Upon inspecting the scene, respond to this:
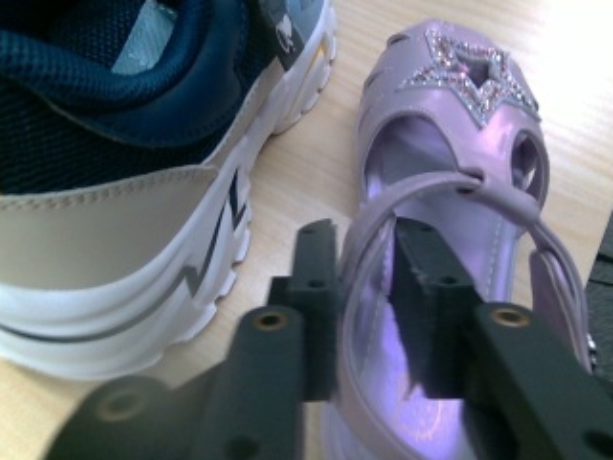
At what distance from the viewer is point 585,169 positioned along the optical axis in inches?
7.05

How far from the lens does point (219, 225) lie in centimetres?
13.5

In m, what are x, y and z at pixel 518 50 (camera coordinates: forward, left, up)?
(0.209, -0.110, 0.093)

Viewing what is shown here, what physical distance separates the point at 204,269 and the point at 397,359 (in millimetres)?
65

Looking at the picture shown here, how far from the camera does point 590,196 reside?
174 mm

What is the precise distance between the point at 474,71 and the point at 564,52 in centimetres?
11.3

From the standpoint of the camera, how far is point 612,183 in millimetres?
176

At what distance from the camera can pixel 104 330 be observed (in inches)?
4.46

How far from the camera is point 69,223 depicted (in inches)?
3.55

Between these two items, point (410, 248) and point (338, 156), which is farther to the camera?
point (338, 156)

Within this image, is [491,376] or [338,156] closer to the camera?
[491,376]

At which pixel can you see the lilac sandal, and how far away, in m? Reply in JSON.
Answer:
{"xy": [458, 152], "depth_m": 0.101}

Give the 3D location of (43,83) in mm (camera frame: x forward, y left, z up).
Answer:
(68, 42, 23)

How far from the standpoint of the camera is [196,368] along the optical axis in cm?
13.6

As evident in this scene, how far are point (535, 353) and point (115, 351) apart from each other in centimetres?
10.8

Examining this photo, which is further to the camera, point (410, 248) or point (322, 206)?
point (322, 206)

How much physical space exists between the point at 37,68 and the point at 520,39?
226 millimetres

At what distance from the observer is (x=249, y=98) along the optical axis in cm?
12.4
